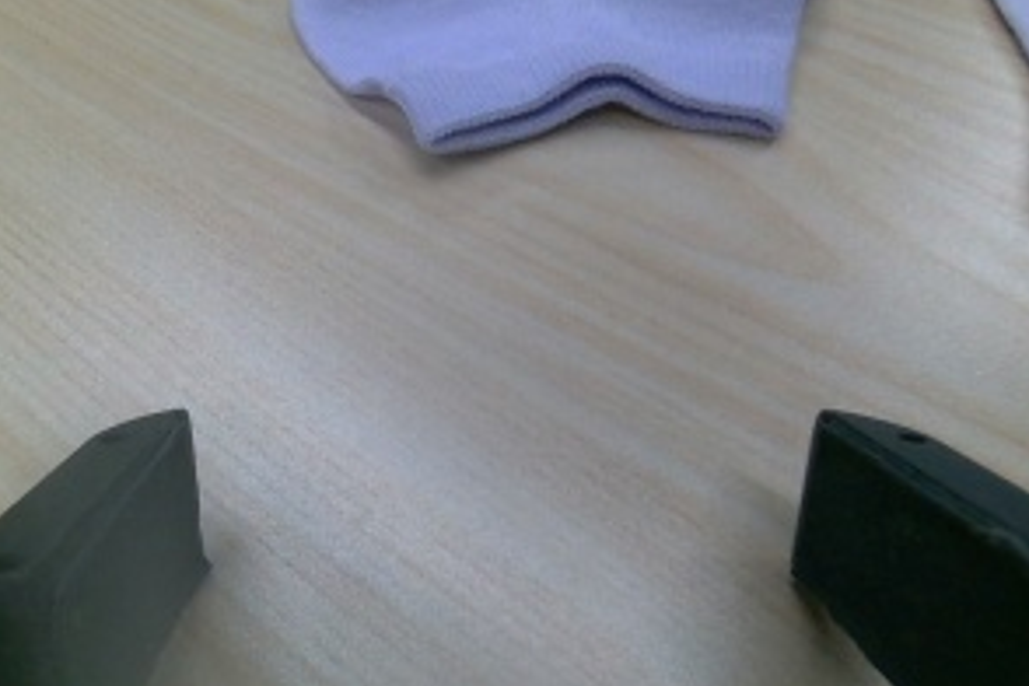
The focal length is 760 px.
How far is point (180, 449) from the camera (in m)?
0.08
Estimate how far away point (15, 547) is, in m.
0.06
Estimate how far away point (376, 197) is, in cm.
13.3
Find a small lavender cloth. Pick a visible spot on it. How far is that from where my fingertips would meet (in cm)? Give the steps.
Where the fingertips would meet: pixel (489, 453), depth: about 11.2 cm
Small lavender cloth: pixel (495, 61), depth: about 14.8 cm
Ahead = object depth - fingertip depth = 14.8 - 11.2 = 3.6 cm
Right of the fingertips: about 0.4 cm
Down from the fingertips: about -7.4 cm
Total distance = sqrt(ahead^2 + right^2 + down^2) = sqrt(3.6^2 + 0.4^2 + (-7.4)^2) = 8.2 cm
